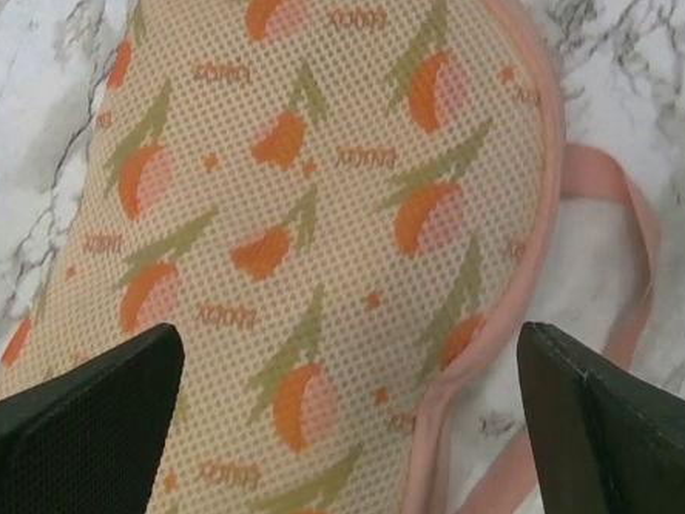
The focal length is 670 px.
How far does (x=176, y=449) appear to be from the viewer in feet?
0.771

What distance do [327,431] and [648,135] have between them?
173 millimetres

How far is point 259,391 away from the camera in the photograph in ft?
0.755

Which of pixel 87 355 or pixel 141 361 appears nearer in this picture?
pixel 141 361

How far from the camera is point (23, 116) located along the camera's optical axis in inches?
12.33

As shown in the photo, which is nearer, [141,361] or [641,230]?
[141,361]

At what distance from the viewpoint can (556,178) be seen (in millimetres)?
236

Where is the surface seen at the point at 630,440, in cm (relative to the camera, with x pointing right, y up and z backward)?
(3.7, -2.4, -8.3)

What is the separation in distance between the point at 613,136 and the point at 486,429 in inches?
5.11

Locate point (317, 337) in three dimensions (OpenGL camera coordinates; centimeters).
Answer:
(-0.8, -2.7, -23.0)

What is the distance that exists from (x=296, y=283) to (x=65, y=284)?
96 millimetres

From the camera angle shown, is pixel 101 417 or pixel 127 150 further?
pixel 127 150

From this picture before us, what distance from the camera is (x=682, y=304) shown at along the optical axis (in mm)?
256

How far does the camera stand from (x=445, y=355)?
0.743 feet

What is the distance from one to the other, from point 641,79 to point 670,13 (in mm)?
31

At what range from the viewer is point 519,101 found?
0.233 meters

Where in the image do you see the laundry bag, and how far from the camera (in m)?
(307, 230), 0.238 m

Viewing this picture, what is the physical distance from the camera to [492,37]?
241 millimetres
